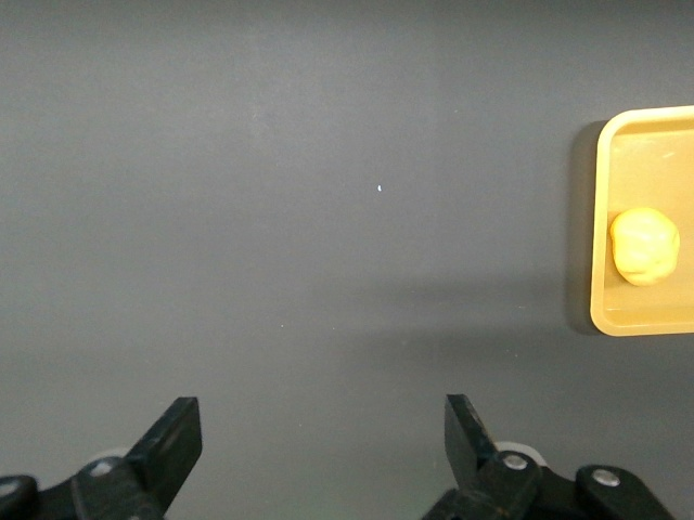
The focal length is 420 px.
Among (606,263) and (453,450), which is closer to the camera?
(453,450)

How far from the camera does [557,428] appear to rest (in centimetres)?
55.7

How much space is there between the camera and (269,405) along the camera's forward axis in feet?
1.852

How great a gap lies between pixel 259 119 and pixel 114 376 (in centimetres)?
39.2

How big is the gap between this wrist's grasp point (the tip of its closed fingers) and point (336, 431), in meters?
0.436

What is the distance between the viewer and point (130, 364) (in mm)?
560

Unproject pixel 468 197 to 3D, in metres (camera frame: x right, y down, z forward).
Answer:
(0.142, -0.080, 0.504)

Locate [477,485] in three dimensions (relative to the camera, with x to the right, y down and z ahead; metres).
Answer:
(0.029, 0.050, 0.095)

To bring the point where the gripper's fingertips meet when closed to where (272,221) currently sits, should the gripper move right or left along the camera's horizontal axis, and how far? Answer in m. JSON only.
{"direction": "left", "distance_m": 0.085}

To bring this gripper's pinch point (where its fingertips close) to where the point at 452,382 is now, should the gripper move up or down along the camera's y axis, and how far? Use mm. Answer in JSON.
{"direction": "down", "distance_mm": 93}

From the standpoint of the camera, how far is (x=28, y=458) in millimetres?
592

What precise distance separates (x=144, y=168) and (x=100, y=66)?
0.125 meters

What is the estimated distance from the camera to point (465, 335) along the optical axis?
0.537 metres

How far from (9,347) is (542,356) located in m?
0.707

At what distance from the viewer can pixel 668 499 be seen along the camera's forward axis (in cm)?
57.1

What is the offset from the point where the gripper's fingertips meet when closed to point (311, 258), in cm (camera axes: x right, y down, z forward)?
(-3.8, -7.0, 36.0)

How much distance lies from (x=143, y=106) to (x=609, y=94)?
1.781 ft

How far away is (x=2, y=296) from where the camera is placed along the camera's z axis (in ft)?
1.795

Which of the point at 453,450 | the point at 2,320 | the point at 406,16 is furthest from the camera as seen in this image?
the point at 2,320

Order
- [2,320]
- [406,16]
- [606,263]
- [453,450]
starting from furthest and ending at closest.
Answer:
[2,320], [606,263], [406,16], [453,450]

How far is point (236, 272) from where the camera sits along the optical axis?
1.742ft

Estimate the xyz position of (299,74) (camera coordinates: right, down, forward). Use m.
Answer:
(-0.058, -0.220, 0.484)

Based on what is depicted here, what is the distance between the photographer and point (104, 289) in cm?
54.1

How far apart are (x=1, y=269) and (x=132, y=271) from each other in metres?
0.174

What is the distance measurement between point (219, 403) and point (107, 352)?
6.44 inches

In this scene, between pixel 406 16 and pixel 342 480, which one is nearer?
pixel 406 16
